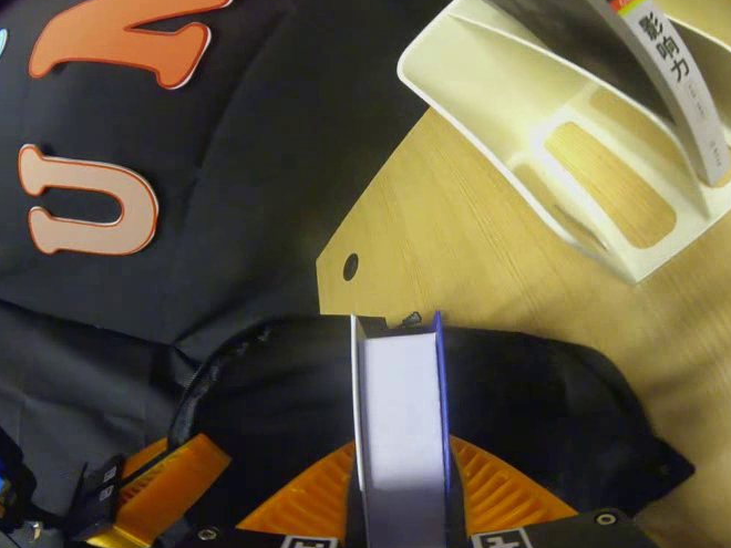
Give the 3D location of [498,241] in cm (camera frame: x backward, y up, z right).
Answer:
(-36.1, 4.0, 14.2)

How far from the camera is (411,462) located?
10.5 cm

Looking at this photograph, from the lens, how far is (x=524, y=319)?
314 millimetres

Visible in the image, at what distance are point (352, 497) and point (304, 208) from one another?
596mm

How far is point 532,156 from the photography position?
0.33m

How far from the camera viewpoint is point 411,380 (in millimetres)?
119

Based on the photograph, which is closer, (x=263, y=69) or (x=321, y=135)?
(x=263, y=69)

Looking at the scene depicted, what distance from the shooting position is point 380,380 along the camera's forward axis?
120mm

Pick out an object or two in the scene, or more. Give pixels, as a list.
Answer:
- schoolbag [554,407]

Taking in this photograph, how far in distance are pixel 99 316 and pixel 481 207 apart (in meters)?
0.84

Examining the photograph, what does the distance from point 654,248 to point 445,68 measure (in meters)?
0.25

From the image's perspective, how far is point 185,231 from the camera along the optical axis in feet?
1.99

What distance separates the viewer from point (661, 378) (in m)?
0.19

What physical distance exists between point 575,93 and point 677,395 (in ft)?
1.12

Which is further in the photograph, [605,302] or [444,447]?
[605,302]

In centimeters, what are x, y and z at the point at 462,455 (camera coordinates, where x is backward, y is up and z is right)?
(-11.4, -7.7, 3.5)

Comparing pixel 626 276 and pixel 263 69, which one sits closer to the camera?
pixel 626 276

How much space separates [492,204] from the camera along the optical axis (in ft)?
1.25
